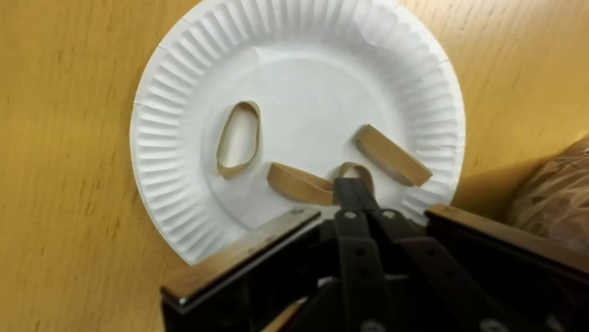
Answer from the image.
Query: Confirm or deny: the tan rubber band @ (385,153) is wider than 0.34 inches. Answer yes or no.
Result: yes
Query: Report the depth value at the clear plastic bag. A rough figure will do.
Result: 7 inches
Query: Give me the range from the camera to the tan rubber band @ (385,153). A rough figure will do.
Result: 9 inches
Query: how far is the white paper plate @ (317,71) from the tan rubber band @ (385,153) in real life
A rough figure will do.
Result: 3 inches
